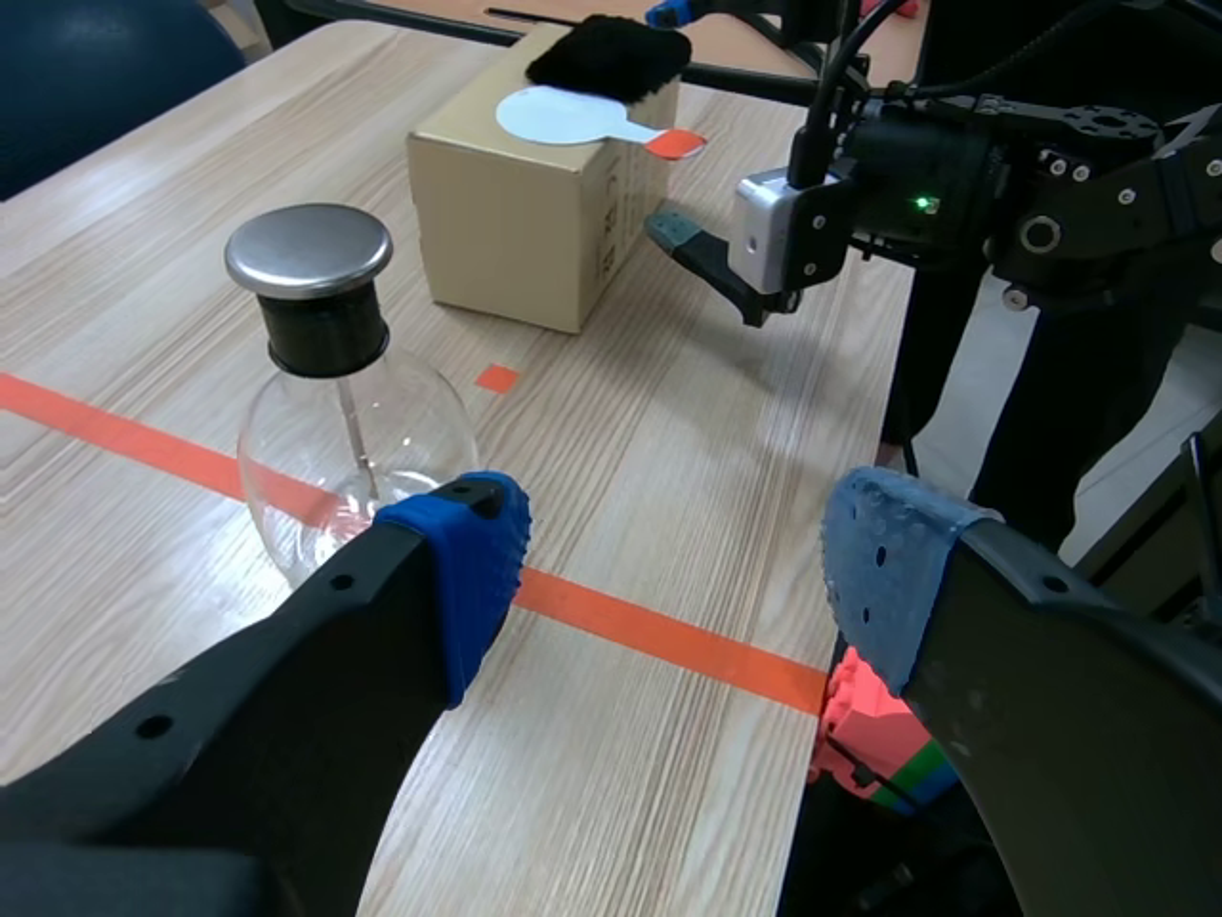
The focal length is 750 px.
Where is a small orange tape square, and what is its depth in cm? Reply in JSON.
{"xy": [499, 381], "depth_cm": 41.6}
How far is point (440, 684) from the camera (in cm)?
11.7
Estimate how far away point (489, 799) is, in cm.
27.3
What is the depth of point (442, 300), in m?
0.454
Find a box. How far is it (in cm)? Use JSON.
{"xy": [527, 224], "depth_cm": 39.9}
